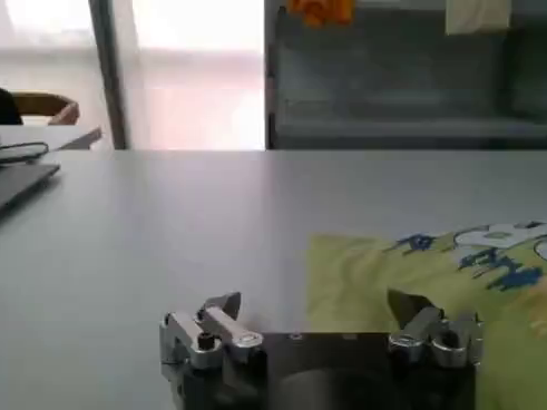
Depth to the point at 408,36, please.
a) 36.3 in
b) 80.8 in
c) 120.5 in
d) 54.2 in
d) 54.2 in
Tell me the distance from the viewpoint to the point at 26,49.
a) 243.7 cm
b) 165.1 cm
b) 165.1 cm
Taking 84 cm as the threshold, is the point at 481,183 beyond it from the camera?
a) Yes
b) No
b) No
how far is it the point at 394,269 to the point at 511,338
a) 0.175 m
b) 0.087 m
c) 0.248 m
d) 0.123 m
b) 0.087 m
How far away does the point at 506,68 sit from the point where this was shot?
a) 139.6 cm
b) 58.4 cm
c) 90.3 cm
a) 139.6 cm
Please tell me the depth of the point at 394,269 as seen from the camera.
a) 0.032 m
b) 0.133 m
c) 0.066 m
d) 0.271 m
d) 0.271 m
